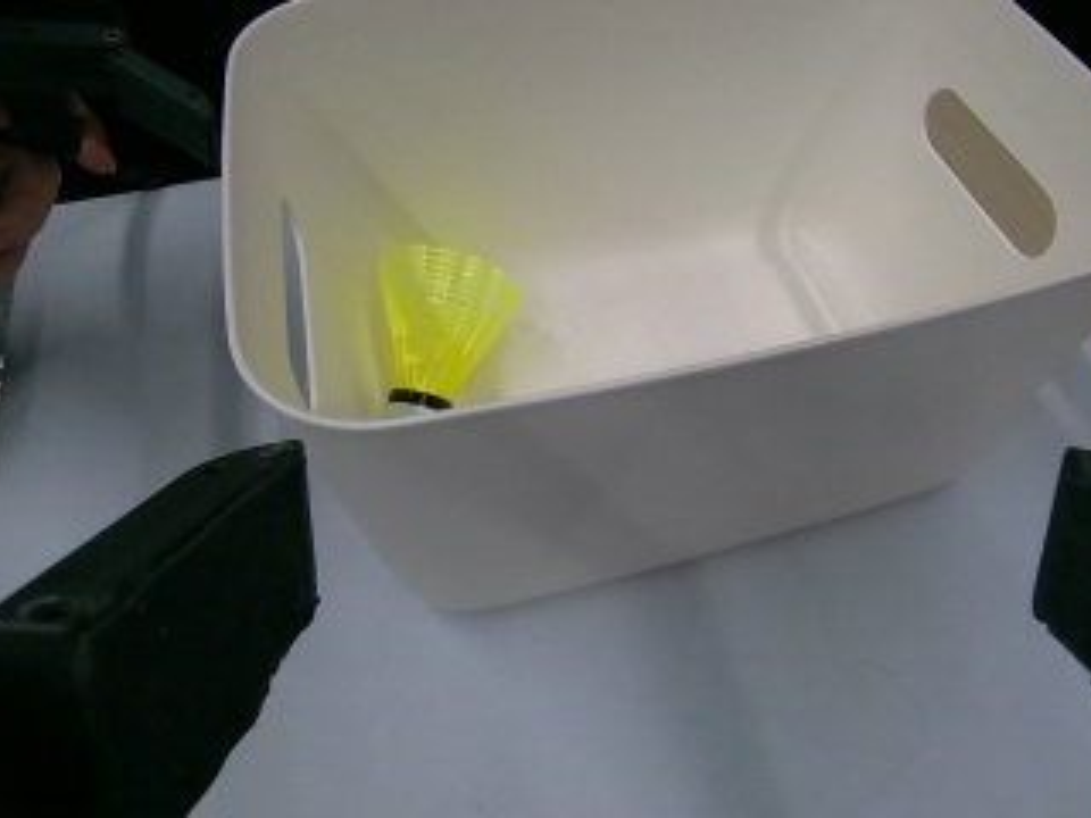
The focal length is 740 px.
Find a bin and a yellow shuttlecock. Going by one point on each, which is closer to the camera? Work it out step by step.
Bin: at (830, 393), depth ≈ 19.1 cm
Yellow shuttlecock: at (441, 322), depth ≈ 30.7 cm
Comparison: 19.1 < 30.7
Closer to the camera: bin
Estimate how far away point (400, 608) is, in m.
0.28
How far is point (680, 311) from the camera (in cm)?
36.0
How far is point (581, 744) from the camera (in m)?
0.26
